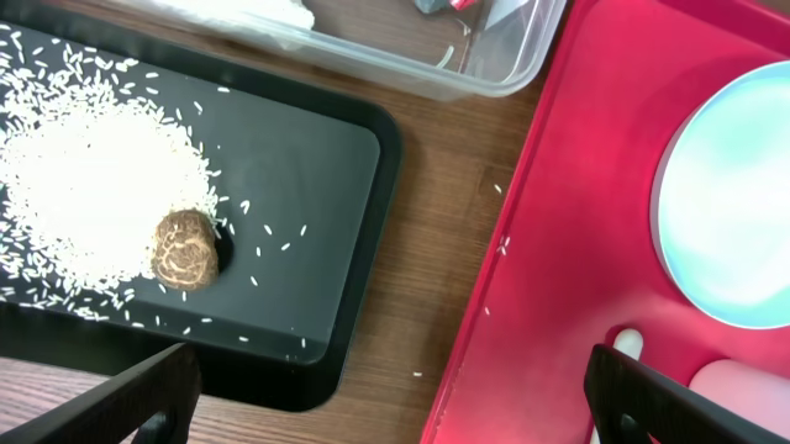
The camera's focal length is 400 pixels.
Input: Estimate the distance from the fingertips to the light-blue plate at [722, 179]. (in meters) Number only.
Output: 0.311
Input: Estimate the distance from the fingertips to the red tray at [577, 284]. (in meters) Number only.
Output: 0.233
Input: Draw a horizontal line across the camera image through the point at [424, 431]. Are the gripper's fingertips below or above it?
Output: above
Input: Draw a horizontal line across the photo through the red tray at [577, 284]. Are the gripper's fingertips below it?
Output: yes
